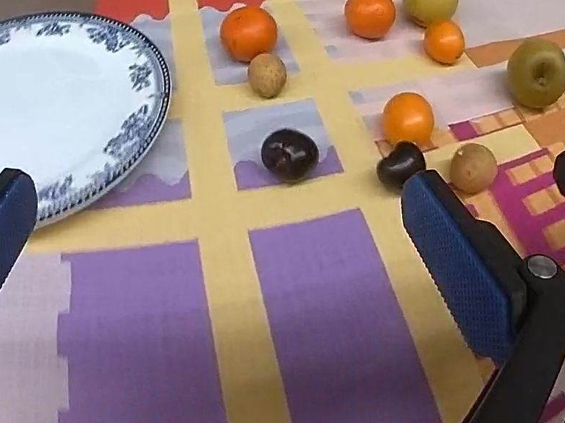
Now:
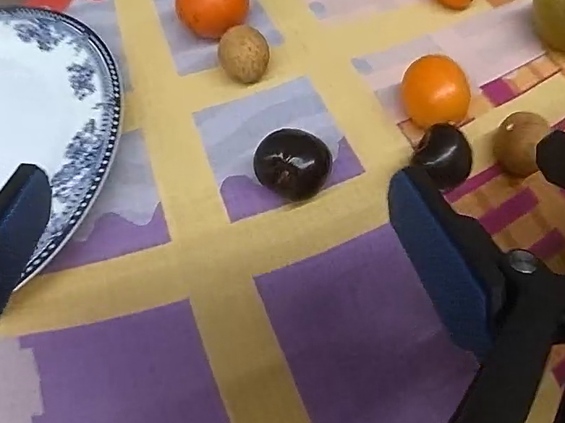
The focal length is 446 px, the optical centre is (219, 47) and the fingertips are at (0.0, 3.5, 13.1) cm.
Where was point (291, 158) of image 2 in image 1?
[287, 148]
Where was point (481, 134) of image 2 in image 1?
[442, 158]
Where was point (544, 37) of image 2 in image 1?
[513, 93]
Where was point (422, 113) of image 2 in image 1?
[394, 135]
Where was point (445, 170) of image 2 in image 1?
[399, 174]
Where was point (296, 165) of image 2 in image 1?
[291, 154]
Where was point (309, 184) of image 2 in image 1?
[299, 170]
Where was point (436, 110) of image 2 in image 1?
[404, 133]
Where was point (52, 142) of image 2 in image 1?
[112, 119]
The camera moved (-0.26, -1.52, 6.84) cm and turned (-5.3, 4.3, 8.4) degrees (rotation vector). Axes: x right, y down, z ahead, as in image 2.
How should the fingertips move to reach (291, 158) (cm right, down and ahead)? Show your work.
Match in image 1: (287, 148)
Lens distortion: small
With the camera's turn undone = (287, 148) rotated by (5.3, -4.3, -8.4) degrees = (263, 97)
Shift in y = 97 - 158 = -61 px
Pixels from centre = 97 - 47 = 50 px
Depth = (focal length * move down - pixels from centre * move ahead) / shift = (446 * (-1.52) - 50 * 6.84) / (-61) = (-677.92 - 342) / (-61) = -1019.92 / (-61) = 16.7 cm
Right of the camera ≈ 2.8 cm
Down from the camera ≈ 4.3 cm
Offset = (right, down, depth) - fingertips = (2.8, 4.3, 16.7) - (0.0, 3.5, 13.1) = (2.8, 0.8, 3.6) cm
Would the fingertips close on that exact spot? no
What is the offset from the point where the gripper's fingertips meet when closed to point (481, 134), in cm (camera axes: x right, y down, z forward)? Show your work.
Match in image 1: (442, 158)
Lens distortion: too large to triangulate
Depth ≈ 18.1 cm
Right of the camera ≈ 12.3 cm
Down from the camera ≈ 4.1 cm
Offset = (right, down, depth) - fingertips = (12.3, 4.1, 18.1) - (0.0, 3.5, 13.1) = (12.3, 0.6, 5.0) cm
Would the fingertips close on that exact spot? no
